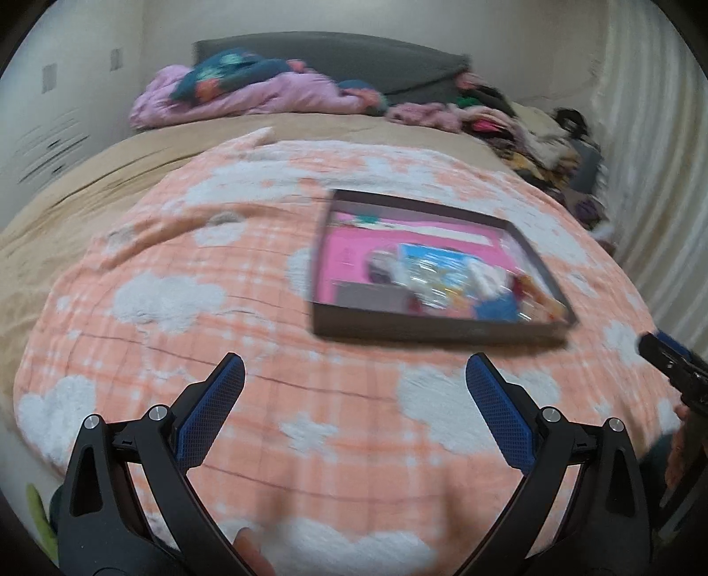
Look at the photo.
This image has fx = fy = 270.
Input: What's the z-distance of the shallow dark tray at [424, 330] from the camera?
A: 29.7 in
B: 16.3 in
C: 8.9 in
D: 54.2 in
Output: C: 8.9 in
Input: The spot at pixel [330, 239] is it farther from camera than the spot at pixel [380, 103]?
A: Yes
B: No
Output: B: No
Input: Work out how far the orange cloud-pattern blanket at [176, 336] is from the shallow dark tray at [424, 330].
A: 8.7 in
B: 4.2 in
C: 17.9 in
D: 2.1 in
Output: A: 8.7 in
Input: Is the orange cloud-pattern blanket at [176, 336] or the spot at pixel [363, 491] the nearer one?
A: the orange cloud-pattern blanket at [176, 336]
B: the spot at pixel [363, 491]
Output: B: the spot at pixel [363, 491]
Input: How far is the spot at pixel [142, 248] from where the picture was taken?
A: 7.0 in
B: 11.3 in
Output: B: 11.3 in
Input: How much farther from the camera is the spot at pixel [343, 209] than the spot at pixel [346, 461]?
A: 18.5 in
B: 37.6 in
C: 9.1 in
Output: C: 9.1 in
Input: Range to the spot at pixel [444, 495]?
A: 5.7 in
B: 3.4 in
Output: A: 5.7 in
